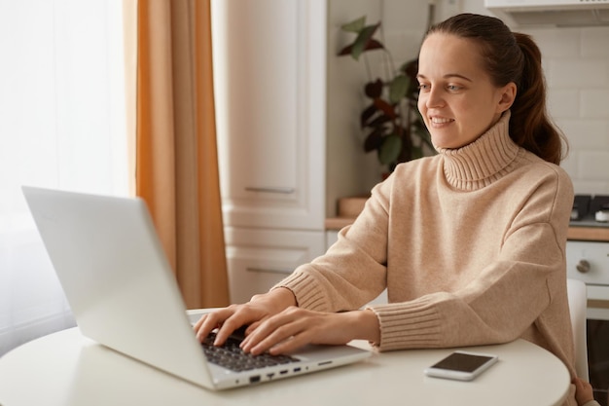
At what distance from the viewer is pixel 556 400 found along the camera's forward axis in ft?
3.37

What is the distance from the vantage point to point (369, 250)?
5.42 ft

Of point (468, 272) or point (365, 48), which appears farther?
point (365, 48)

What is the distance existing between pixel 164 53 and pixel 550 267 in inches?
60.3

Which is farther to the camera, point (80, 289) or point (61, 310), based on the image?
point (61, 310)

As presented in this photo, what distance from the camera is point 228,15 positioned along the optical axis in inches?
113

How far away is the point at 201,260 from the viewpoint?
279 centimetres

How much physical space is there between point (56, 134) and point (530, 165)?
4.36 ft

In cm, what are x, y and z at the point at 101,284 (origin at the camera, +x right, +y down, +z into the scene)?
(-27, 11, 112)

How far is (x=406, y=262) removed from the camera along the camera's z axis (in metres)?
1.65

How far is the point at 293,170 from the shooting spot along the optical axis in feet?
9.21

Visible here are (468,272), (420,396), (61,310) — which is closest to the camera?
(420,396)

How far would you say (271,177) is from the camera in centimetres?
284

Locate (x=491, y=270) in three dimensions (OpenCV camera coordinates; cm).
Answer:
(30, 11, 136)

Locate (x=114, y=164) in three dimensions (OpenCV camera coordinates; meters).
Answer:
(-0.58, -0.12, 2.58)

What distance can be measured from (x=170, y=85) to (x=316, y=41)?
500 mm

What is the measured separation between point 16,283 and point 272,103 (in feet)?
3.40

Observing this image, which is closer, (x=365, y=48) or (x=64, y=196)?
(x=64, y=196)

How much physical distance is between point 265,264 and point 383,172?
557 mm

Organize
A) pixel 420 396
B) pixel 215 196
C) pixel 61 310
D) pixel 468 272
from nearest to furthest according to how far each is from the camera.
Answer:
pixel 420 396, pixel 468 272, pixel 61 310, pixel 215 196

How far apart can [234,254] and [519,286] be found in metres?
1.65

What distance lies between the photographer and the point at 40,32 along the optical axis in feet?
7.37

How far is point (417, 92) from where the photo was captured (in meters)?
2.97
